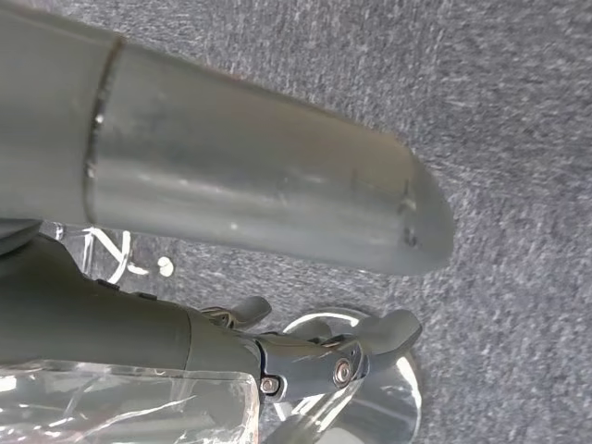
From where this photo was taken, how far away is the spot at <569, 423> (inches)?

Roughly 23.3 in

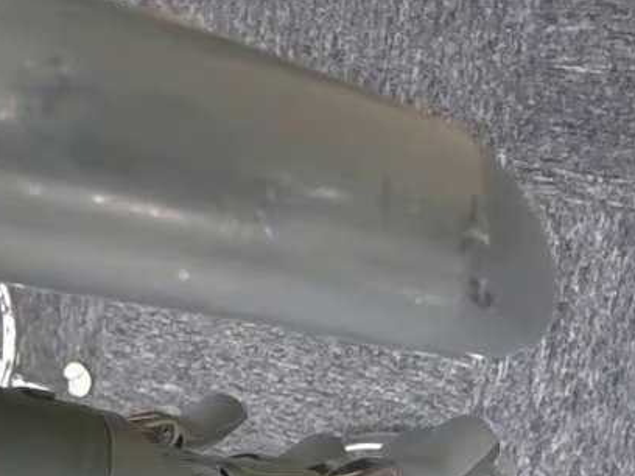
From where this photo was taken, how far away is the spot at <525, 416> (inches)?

Roughly 26.2 in

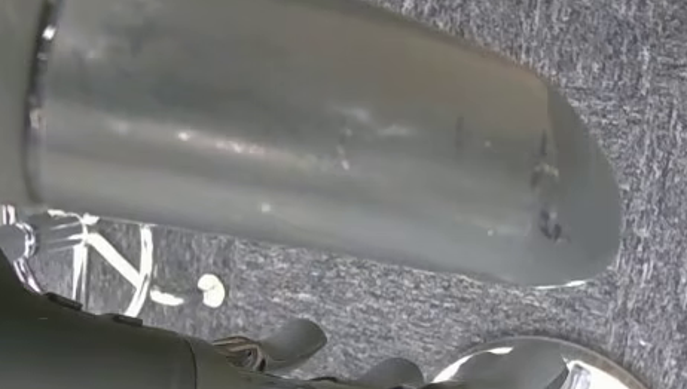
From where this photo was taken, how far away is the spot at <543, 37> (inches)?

Roughly 25.3 in

